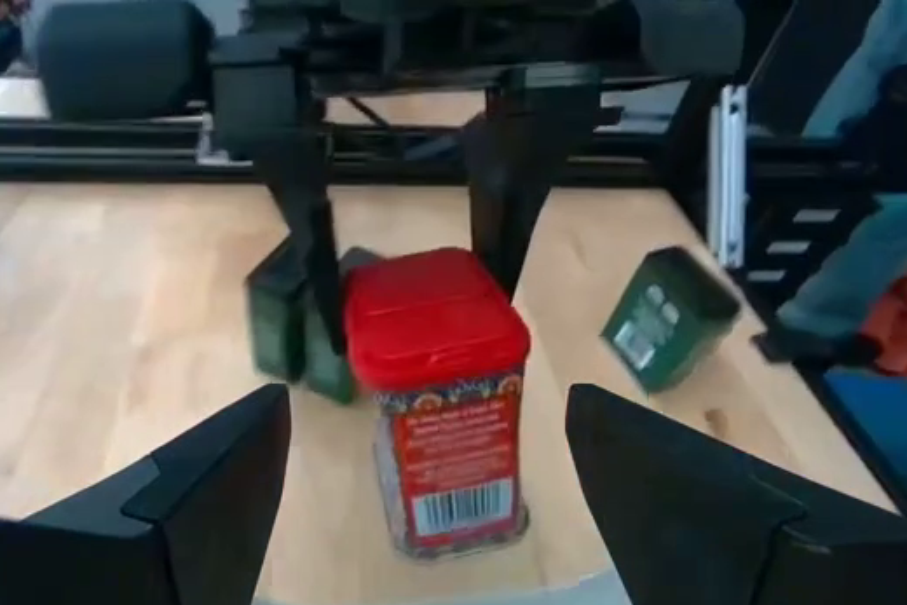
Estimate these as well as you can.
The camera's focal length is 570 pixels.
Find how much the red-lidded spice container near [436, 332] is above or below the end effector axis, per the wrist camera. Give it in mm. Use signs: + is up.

+1

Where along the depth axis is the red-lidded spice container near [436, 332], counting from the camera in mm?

150

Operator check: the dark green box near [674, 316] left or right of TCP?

right

